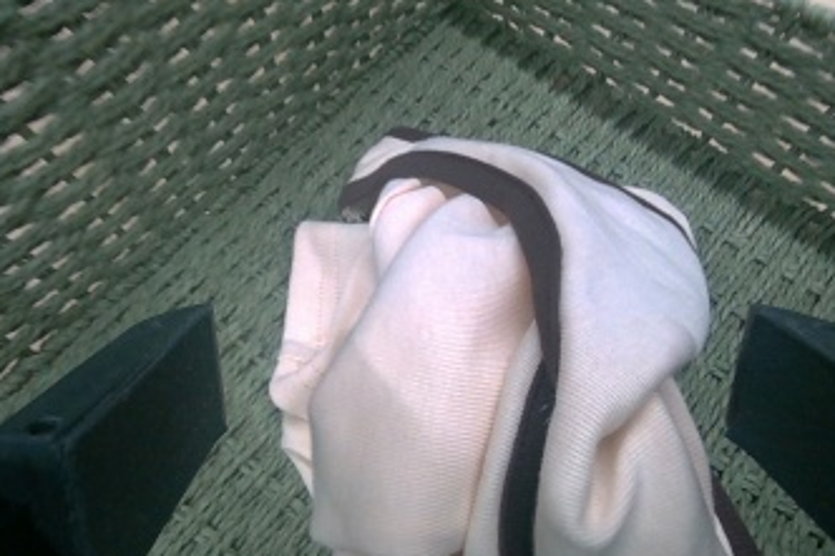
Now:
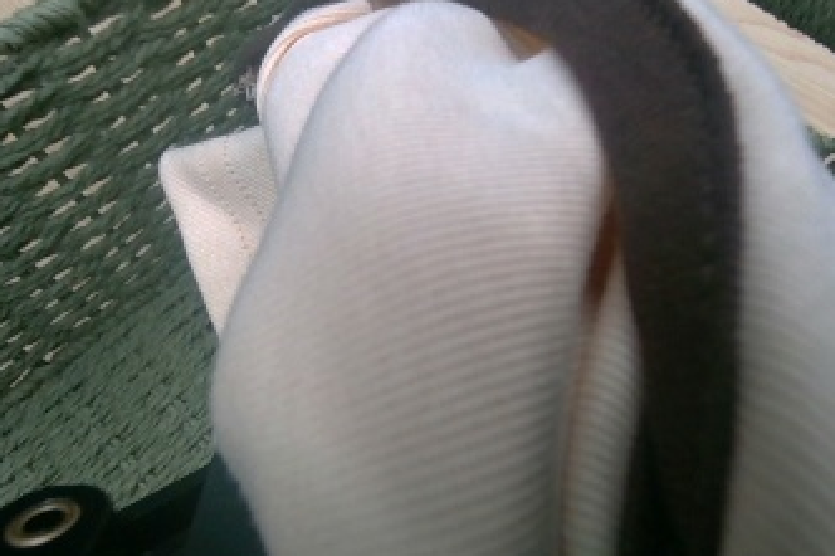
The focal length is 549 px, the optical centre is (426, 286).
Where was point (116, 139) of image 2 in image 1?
[86, 87]
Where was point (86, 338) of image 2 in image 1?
[77, 324]
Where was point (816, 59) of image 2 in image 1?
out of view
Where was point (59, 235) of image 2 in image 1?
[31, 201]
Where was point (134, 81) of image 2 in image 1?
[99, 17]
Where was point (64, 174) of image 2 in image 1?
[28, 128]
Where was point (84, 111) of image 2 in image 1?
[43, 51]
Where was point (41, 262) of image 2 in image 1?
[14, 234]
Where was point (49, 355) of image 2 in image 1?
[37, 345]
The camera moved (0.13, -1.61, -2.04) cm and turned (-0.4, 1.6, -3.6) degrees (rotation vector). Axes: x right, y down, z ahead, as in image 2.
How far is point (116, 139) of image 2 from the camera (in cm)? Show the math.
Same point in image 1: (86, 87)
Lens distortion: small
Corrected for the turn = (86, 87) rotated by (0.4, -1.6, 3.6) degrees = (77, 57)
Disparity in y = 57 - 139 = -82 px
Pixels from centre = 57 - 286 = -229 px
Depth = (focal length * move down - pixels from centre * move ahead) / disparity = (549 * (-1.61) - (-229) * (-2.04)) / (-82) = (-883.89 - 467.16) / (-82) = -1351.05 / (-82) = 16.5 cm
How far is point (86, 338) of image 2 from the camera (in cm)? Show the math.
Same point in image 1: (77, 324)
Lens distortion: small
Corrected for the turn = (77, 324) rotated by (0.4, -1.6, 3.6) degrees = (54, 298)
Disparity in y = 298 - 338 = -40 px
Pixels from centre = 298 - 286 = 12 px
Depth = (focal length * move down - pixels from centre * move ahead) / disparity = (549 * (-1.61) - 12 * (-2.04)) / (-40) = (-883.89 - (-24.48)) / (-40) = -859.41 / (-40) = 21.5 cm
